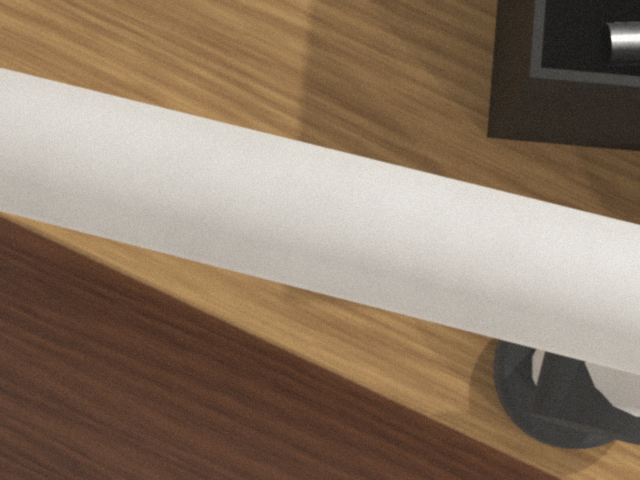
I'd like the distance from the camera to the surface at (576,339).
(A) 4.4 ft (B) 2.6 ft
Answer: B
Can you estimate how far the surface at (42,444) is from the surface at (323,265)?
(A) 6.7 ft (B) 4.1 ft
Answer: B
Which of the two, the surface at (513,373) or the surface at (323,265), is further from the camera?
(A) the surface at (513,373) (B) the surface at (323,265)
Answer: A
Is the surface at (564,362) more distant from the camera than 2 ft?
(A) No (B) Yes
Answer: B
Pick the farther one: the surface at (42,444) or the surface at (537,138).
(A) the surface at (537,138) (B) the surface at (42,444)
Answer: B
